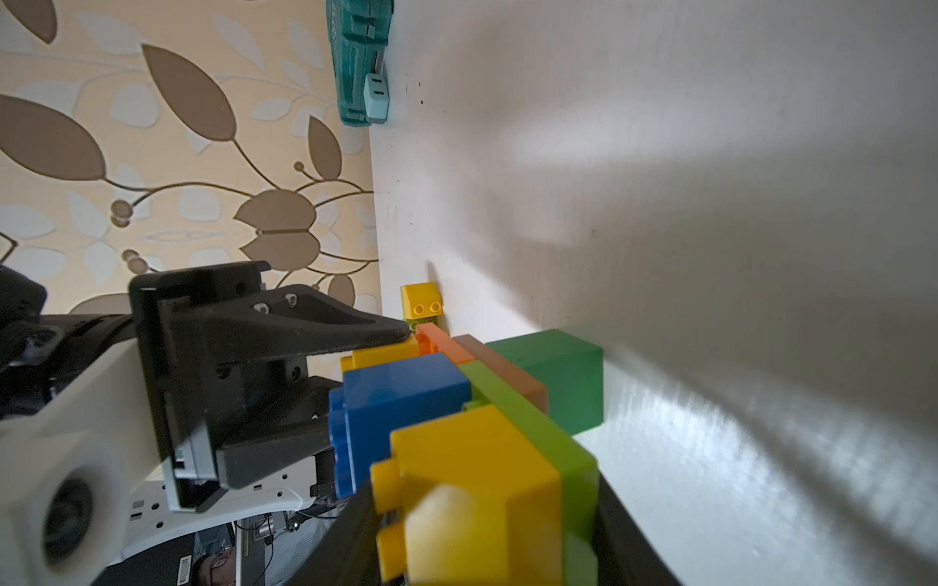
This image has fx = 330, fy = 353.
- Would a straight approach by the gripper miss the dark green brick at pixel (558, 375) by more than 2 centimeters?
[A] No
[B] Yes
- [B]
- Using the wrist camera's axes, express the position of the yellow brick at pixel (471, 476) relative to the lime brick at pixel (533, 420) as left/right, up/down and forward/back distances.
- 1.5 centimeters left, 0.5 centimeters down and 1.5 centimeters back.
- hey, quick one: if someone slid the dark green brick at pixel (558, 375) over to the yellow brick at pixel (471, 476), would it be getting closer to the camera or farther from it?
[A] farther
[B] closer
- [B]
